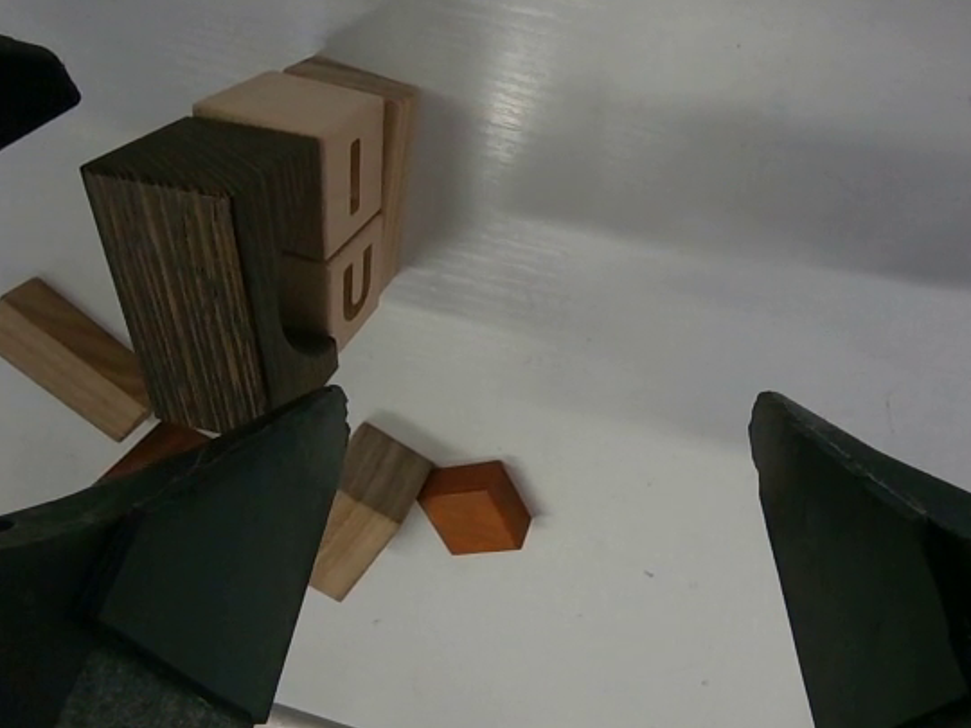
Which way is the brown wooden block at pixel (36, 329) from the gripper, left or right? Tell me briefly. Easy: left.
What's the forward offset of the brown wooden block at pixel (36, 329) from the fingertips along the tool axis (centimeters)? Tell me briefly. The brown wooden block at pixel (36, 329) is 6.7 centimetres ahead.
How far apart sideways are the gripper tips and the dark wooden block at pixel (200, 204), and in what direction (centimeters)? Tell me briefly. Looks like 5.8 centimetres to the left.
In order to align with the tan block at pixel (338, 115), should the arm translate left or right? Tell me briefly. Confirmed: left.
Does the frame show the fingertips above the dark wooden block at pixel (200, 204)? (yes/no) No.
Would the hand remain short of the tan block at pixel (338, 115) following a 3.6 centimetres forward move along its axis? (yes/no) yes
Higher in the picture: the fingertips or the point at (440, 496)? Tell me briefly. The fingertips are higher in the picture.
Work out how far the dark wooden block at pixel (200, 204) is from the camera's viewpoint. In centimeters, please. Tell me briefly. That's 12.0 centimetres.
